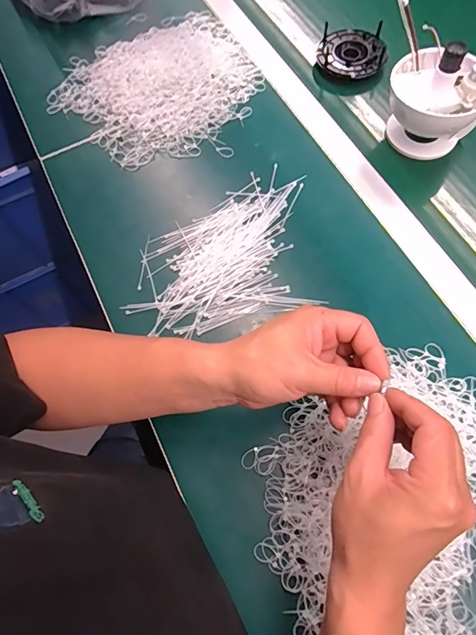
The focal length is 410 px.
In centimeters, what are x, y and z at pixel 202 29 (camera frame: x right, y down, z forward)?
(-5.5, -44.9, 66.0)

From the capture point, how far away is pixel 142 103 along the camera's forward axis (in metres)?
0.600

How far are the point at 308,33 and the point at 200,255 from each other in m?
0.448

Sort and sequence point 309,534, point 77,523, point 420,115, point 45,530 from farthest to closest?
point 420,115 → point 309,534 → point 77,523 → point 45,530

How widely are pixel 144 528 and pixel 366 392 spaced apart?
7.86 inches

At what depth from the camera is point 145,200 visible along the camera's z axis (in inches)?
21.32

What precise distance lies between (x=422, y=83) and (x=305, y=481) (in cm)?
48.0

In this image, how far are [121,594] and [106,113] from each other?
599mm

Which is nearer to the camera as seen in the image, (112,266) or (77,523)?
(77,523)

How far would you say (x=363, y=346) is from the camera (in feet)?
1.020

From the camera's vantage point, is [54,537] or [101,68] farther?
[101,68]

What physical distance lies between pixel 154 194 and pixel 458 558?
51.6 cm

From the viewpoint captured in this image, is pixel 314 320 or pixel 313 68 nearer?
pixel 314 320

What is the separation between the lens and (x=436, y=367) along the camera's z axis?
42.5 centimetres

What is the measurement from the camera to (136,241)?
1.680 feet

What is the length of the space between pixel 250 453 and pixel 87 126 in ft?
1.684

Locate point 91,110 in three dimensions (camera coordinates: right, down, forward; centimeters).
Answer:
(-21.4, -30.3, 61.4)

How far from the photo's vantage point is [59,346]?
1.198 ft

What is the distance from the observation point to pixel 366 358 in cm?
31.0

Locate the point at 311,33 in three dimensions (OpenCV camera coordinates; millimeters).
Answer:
(119, -458, 683)

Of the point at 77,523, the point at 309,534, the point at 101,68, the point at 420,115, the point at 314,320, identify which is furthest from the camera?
the point at 101,68

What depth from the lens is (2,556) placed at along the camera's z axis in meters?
0.202

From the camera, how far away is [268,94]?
0.613m
